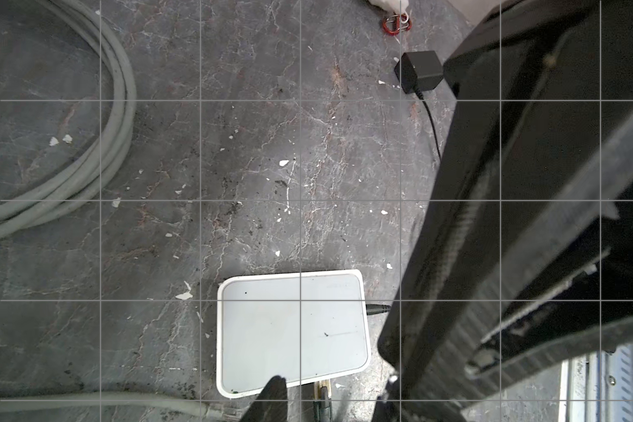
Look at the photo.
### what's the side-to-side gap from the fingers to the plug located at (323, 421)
left: 1.6 cm

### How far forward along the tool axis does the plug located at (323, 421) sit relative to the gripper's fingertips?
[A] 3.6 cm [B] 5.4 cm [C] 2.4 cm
[B]

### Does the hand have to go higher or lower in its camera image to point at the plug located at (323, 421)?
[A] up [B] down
[B]

